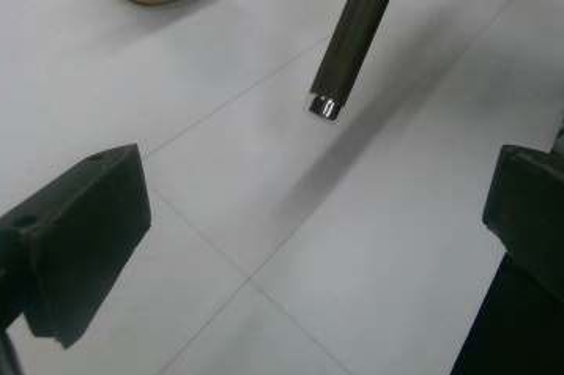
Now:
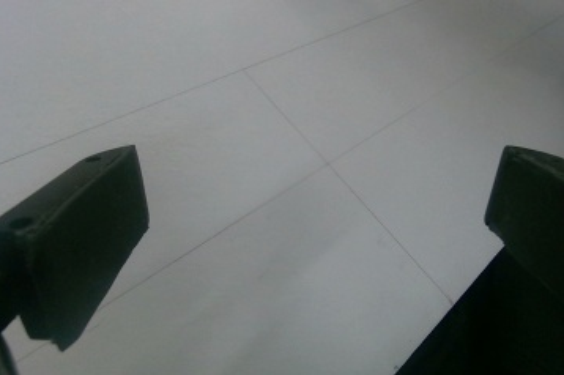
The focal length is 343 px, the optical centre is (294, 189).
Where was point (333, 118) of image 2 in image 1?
[251, 212]
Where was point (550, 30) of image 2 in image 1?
[482, 39]
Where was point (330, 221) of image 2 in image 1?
[259, 362]
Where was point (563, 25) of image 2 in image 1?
[494, 31]
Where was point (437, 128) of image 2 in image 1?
[376, 193]
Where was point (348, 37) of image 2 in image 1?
[261, 93]
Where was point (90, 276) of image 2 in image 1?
on the gripper
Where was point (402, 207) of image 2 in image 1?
[346, 315]
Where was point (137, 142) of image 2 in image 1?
out of view
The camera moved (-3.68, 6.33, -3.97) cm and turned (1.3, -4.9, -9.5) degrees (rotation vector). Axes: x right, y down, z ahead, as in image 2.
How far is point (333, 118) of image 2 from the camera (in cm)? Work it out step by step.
In image 1: (251, 212)
Lens distortion: small
Without the rotation = (251, 212) rotated by (-1.3, 4.9, 9.5) degrees = (277, 215)
Shift in y = 215 − 118 = 97 px
Pixels from centre = 215 − 189 = 26 px
Depth = (focal length × move down − pixels from centre × move ahead) ÷ shift = (343 × 6.33 − 26 × (-3.97)) ÷ 97 = (2171.19 − (-103.22)) ÷ 97 = 2274.41 ÷ 97 = 23.4 cm
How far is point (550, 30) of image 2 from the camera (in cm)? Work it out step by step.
In image 1: (482, 39)
Lens distortion: small
Without the rotation = (482, 39) rotated by (-1.3, 4.9, 9.5) degrees = (543, 77)
Shift in y = 77 − 30 = 47 px
Pixels from centre = 77 − 189 = -112 px
Depth = (focal length × move down − pixels from centre × move ahead) ÷ shift = (343 × 6.33 − (-112) × (-3.97)) ÷ 47 = (2171.19 − 444.64) ÷ 47 = 1726.55 ÷ 47 = 36.7 cm
